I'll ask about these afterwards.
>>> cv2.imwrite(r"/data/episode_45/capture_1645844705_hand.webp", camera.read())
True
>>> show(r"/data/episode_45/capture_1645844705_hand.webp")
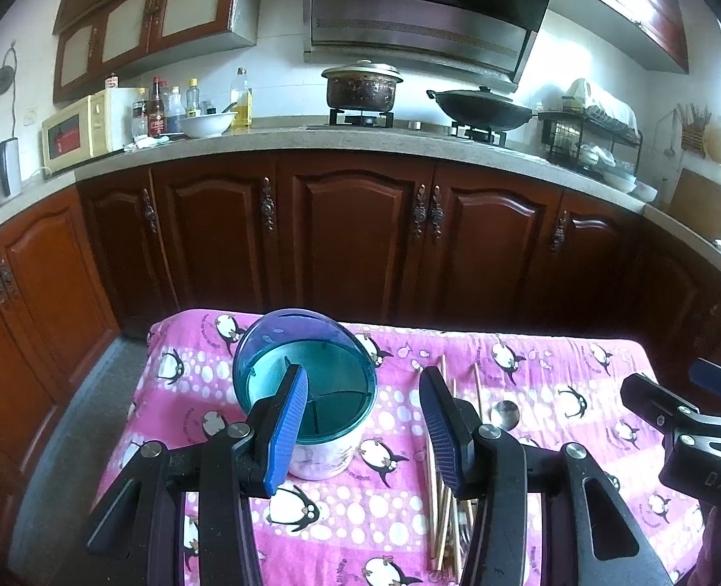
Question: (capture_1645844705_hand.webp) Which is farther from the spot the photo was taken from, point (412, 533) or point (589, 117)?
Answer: point (589, 117)

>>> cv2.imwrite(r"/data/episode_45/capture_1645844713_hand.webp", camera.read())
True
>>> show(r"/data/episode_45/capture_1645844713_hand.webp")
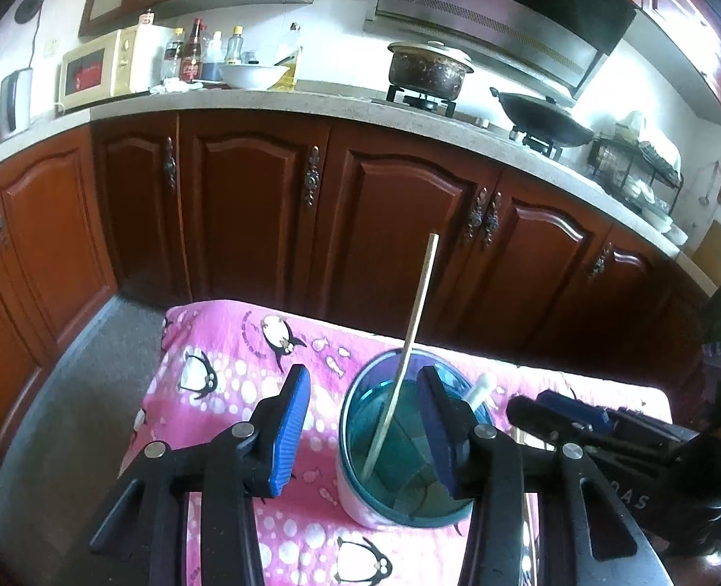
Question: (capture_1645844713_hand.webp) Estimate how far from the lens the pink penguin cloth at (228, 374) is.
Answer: approx. 293 mm

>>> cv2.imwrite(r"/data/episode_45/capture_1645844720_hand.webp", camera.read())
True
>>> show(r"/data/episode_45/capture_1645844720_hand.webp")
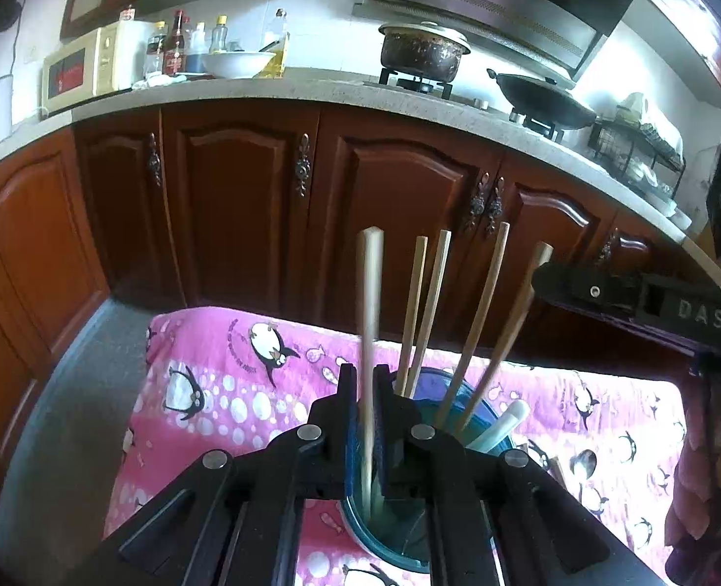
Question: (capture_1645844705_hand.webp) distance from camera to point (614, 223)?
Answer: approx. 733 mm

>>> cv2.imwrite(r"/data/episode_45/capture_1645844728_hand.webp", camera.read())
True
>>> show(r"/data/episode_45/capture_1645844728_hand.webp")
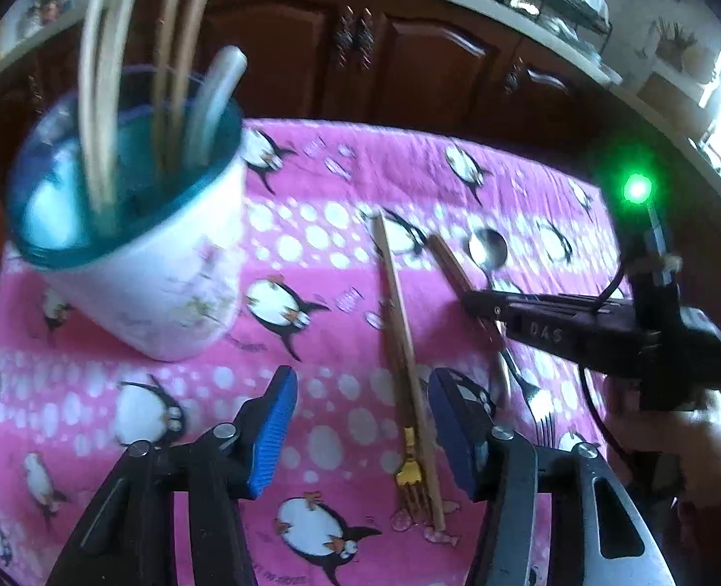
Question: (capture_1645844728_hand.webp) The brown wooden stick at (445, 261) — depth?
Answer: approx. 243 mm

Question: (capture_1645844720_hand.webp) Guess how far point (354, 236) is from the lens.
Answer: approx. 723 mm

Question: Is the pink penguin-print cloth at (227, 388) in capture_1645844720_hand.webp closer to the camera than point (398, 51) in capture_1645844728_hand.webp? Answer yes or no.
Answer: yes

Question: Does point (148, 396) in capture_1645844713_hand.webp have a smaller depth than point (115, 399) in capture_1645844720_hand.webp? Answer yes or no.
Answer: yes

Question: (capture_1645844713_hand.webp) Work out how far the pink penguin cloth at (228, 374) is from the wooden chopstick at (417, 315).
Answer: approx. 213 mm

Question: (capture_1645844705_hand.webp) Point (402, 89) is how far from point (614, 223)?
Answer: approx. 947 mm

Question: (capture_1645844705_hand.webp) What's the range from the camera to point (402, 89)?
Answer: approx. 1029 mm

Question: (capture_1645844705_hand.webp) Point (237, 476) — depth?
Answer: approx. 61 mm

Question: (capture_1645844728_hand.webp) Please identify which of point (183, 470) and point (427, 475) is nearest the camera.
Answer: point (183, 470)

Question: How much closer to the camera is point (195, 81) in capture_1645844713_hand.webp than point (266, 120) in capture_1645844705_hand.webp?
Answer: 375 mm

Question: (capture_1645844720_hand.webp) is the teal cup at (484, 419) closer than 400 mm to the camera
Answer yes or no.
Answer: yes

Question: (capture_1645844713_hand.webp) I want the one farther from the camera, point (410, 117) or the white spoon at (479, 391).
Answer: point (410, 117)

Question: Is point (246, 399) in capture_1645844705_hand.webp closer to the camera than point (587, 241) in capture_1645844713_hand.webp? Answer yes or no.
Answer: yes

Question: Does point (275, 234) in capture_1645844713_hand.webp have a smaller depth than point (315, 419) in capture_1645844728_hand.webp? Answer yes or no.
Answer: no

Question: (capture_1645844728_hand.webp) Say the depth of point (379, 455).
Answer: approx. 151 mm

